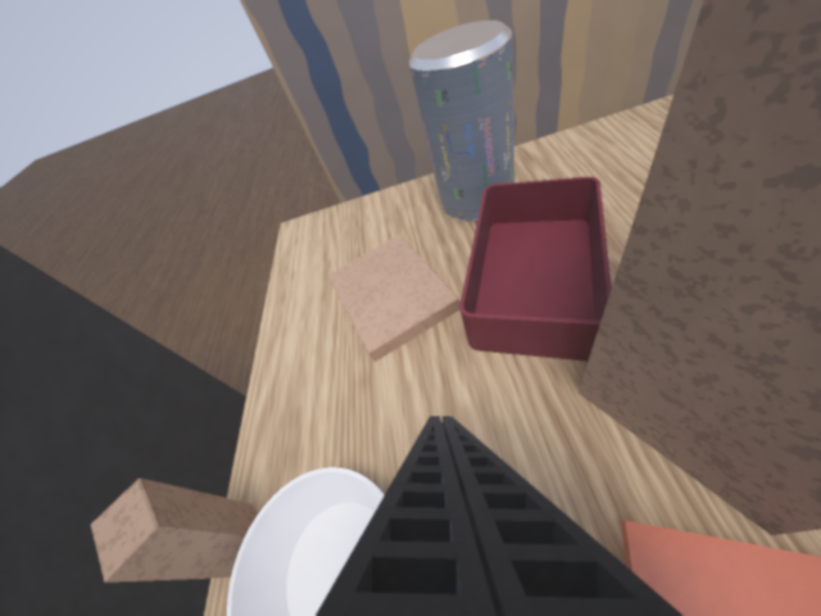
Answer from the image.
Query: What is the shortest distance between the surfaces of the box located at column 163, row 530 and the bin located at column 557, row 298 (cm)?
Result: Approx. 15.2 cm.
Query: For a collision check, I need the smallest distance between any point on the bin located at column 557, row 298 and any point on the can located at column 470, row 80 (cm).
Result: Approx. 0.5 cm.
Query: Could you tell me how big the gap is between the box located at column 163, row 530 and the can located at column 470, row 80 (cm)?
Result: Approx. 25.0 cm.
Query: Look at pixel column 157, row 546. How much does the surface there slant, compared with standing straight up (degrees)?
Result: Approx. 0°.
